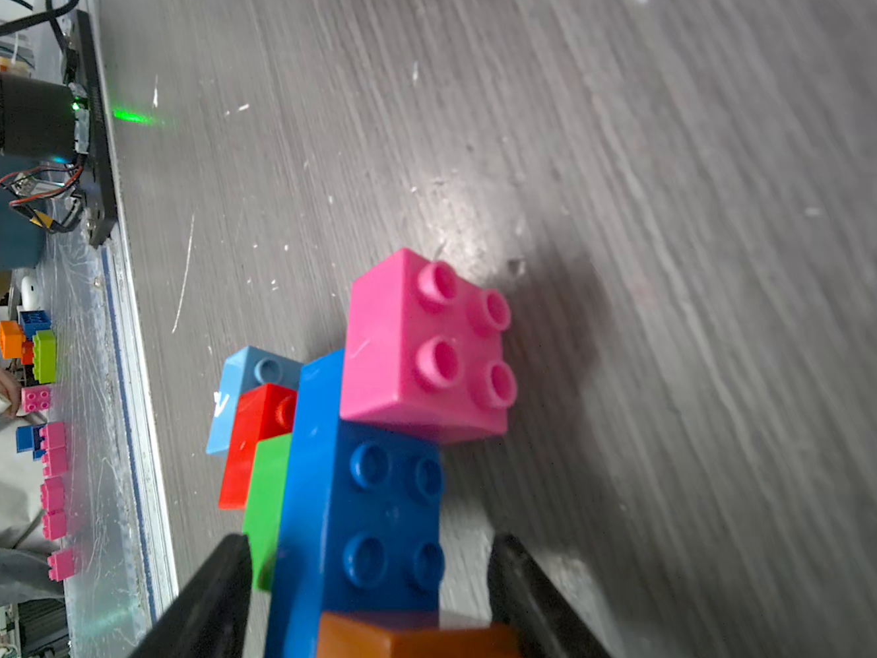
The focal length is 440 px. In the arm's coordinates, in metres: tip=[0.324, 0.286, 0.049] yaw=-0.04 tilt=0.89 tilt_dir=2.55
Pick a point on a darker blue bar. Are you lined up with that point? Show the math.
Darker blue bar: at (357, 519)
Spot straight below the gripper: (386, 554)
Offset right in the picture ≈ 0.003 m
Offset up in the picture ≈ 0.012 m
Picture right, in the arm's axes = (cos(yaw), sin(yaw)) = (cos(-0.04), sin(-0.04)) = (0.999, -0.040)
Picture up, in the arm's axes = (-sin(yaw), cos(yaw)) = (0.040, 0.999)
Move = offset right × picture right + offset up × picture up = 0.003 × (0.999, -0.040) + 0.012 × (0.040, 0.999) = (0.003, 0.012) m
New position = tip + move = (0.324, 0.286) + (0.003, 0.012) = (0.327, 0.298) m
Distance to move = √(0.003² + 0.012²) = 0.012 m
Lined up (within 0.02 m)? 0.012 < 0.02, so yes
